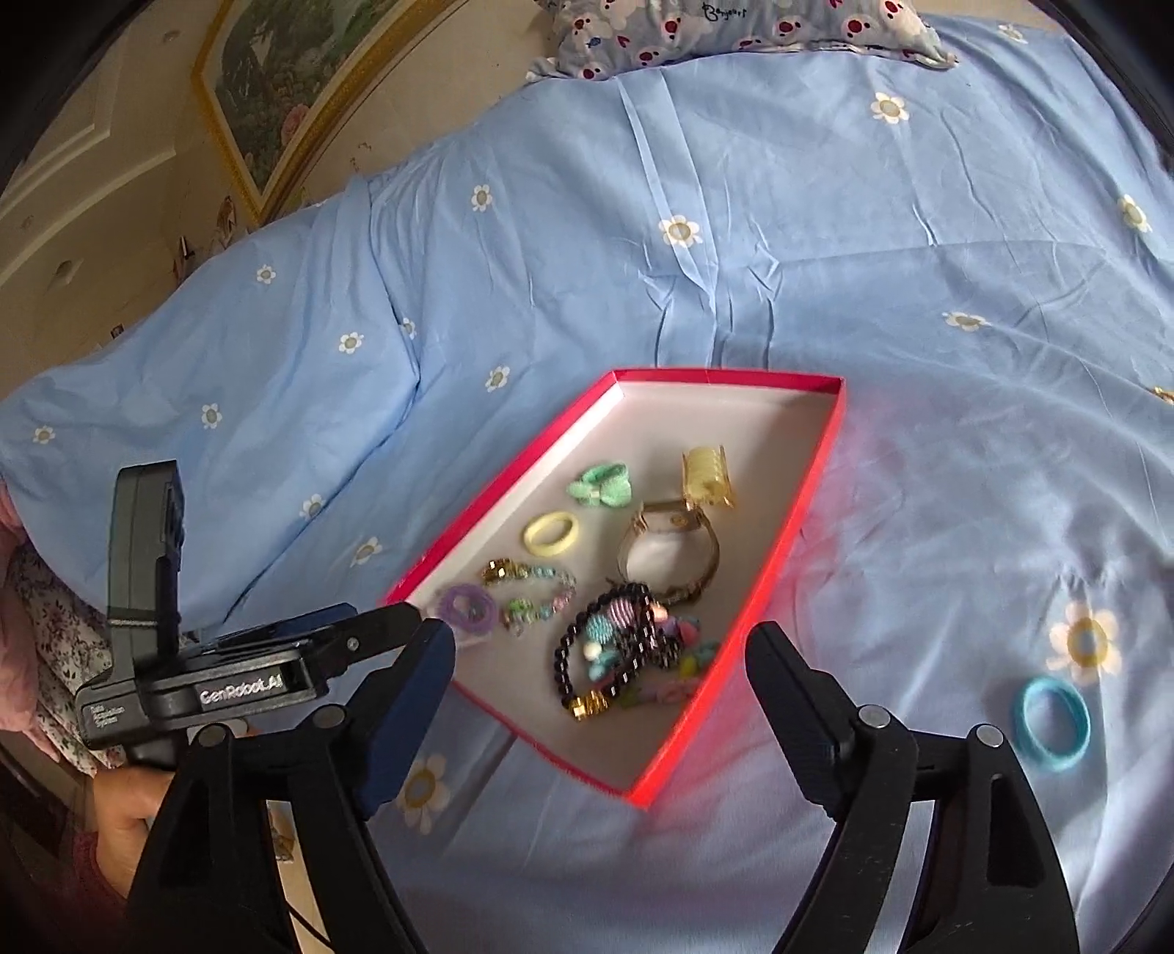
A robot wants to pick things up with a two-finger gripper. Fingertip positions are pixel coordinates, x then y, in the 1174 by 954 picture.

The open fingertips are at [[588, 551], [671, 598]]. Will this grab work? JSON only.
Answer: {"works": false, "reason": "slips"}

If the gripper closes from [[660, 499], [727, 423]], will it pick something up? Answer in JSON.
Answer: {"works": false, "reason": "slips"}

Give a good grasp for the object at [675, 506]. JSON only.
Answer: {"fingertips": [[655, 543], [732, 454]]}

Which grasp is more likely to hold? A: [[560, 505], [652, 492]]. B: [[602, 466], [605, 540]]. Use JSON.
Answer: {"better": "A", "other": "blocked"}

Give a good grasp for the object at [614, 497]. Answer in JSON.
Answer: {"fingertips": [[553, 508], [660, 489]]}

